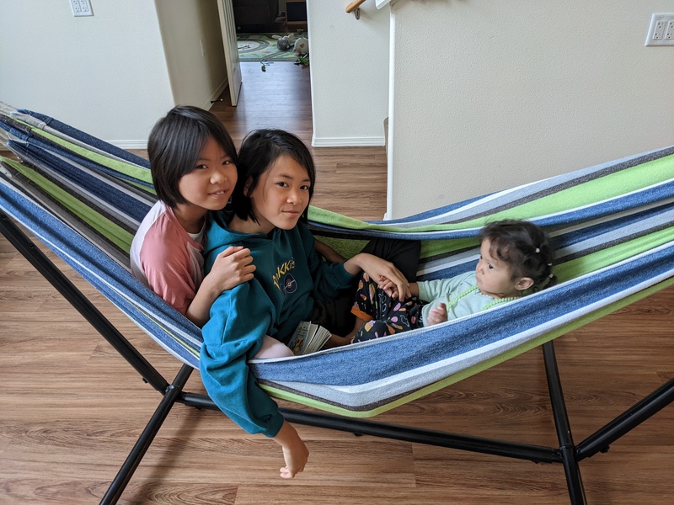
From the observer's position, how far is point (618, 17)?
1572 millimetres

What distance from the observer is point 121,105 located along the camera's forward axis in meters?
2.89

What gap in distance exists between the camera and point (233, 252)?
3.11 feet

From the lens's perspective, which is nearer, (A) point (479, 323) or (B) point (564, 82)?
(A) point (479, 323)

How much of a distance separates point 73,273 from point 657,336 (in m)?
2.04

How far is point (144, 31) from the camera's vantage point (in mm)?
2678

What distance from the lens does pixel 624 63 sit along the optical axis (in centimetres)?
165

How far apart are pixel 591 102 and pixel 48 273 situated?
1.71m

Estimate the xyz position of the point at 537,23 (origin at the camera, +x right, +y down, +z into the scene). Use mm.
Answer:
(640, -728, 1593)

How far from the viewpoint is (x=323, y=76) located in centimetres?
279

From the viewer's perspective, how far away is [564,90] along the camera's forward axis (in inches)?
66.9

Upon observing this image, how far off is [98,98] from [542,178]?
2.42 meters

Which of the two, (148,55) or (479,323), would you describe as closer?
(479,323)

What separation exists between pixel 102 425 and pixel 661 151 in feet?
4.85

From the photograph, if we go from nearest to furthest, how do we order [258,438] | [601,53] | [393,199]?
[258,438] < [601,53] < [393,199]

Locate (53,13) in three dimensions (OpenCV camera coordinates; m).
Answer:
(-1.48, -1.25, 2.61)

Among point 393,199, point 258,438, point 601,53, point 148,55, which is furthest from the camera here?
point 148,55

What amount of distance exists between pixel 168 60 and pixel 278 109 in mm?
956

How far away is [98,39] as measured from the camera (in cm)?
269

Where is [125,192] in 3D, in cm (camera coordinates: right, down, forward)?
(-48, -14, 113)

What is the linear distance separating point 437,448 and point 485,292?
1.36ft

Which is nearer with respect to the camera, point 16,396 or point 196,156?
point 196,156

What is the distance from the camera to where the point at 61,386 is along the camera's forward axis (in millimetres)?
1416
